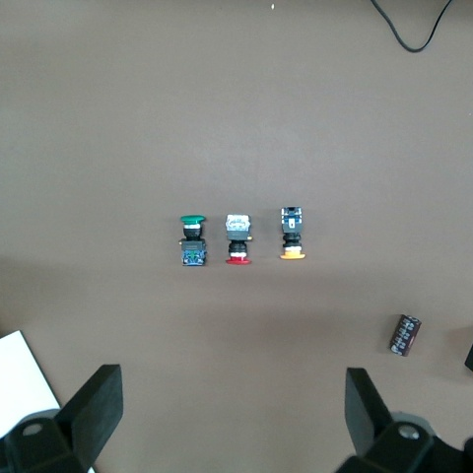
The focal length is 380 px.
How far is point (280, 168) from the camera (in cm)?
60.9
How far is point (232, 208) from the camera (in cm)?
61.7
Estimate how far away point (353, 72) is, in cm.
59.3
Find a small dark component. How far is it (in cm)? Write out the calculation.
Pixel: (408, 327)
Edges: (397, 352), (412, 317)
Size in the image = √((412 − 397)² + (352 − 317)²) = 38 px
Actual size ≈ 6.2 cm
Depth = focal length × actual size / size in the image = 380 × 6.2 / 38 = 62.0 cm
